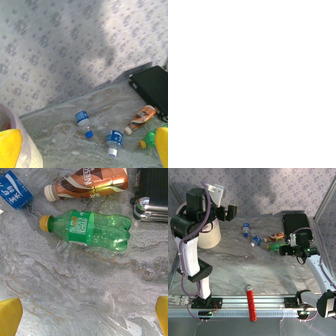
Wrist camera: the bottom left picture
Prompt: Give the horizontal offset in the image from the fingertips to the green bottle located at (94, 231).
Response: 1.0 cm to the right.

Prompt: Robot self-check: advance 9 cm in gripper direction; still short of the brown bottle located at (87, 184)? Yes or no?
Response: Yes.

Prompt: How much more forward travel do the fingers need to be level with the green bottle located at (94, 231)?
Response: 14.3 cm.

